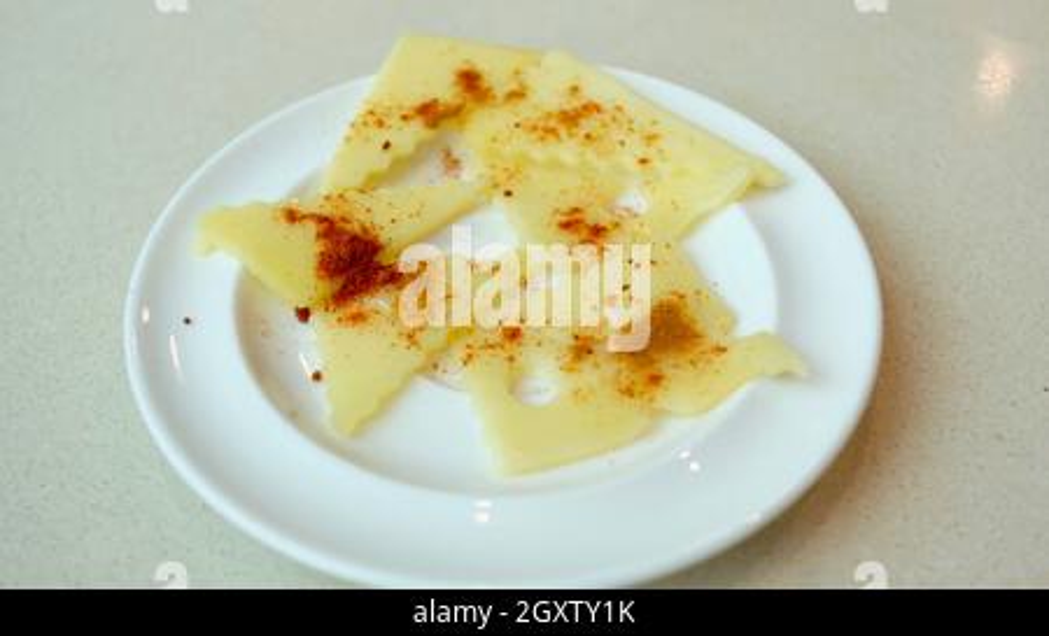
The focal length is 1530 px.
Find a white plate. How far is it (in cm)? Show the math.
Position in the image: (434, 429)
Endpoints: (141, 394), (868, 387)
Span in pixels = √((868 - 141)² + (394 - 387)²) = 727 px
True span ≈ 20.2 cm
Depth = focal length × true span / span in pixels = 1530 × 20.2 / 727 = 42.5 cm
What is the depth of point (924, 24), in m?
0.61
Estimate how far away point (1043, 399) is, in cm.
45.9
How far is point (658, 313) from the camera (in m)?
0.46
